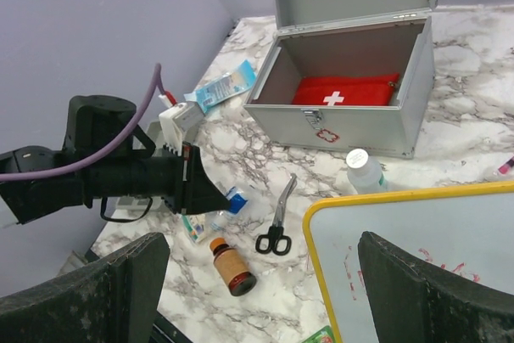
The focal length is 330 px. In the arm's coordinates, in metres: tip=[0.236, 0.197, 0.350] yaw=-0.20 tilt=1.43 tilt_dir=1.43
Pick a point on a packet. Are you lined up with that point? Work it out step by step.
Packet: pixel (235, 199)
Where the gripper would land, going straight down: (361, 316)
Gap right in the picture ~ -0.194 m
Gap up in the picture ~ 0.218 m
Picture right, in the arm's axes = (cos(yaw), sin(yaw)) = (cos(-0.20), sin(-0.20)) = (0.980, -0.199)
Picture up, in the arm's axes = (-sin(yaw), cos(yaw)) = (0.199, 0.980)
Move = gap right * picture right + gap up * picture up = -0.194 * (0.980, -0.199) + 0.218 * (0.199, 0.980) = (-0.147, 0.252) m
Target = tip + move = (0.236, 0.197) + (-0.147, 0.252) = (0.089, 0.449) m
Distance to move = sqrt((-0.147)**2 + 0.252**2) = 0.292 m
Lined up (within 0.02 m)? 0.292 >= 0.02, so no
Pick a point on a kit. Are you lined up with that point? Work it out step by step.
Kit: pixel (339, 135)
Where the gripper would land, going straight down: (361, 316)
Gap right in the picture ~ -0.014 m
Gap up in the picture ~ 0.285 m
Picture right, in the arm's axes = (cos(yaw), sin(yaw)) = (cos(-0.20), sin(-0.20)) = (0.980, -0.199)
Picture up, in the arm's axes = (-sin(yaw), cos(yaw)) = (0.199, 0.980)
Move = gap right * picture right + gap up * picture up = -0.014 * (0.980, -0.199) + 0.285 * (0.199, 0.980) = (0.043, 0.282) m
Target = tip + move = (0.236, 0.197) + (0.043, 0.282) = (0.279, 0.479) m
Distance to move = sqrt(0.043**2 + 0.282**2) = 0.285 m
Lined up (within 0.02 m)? 0.285 >= 0.02, so no
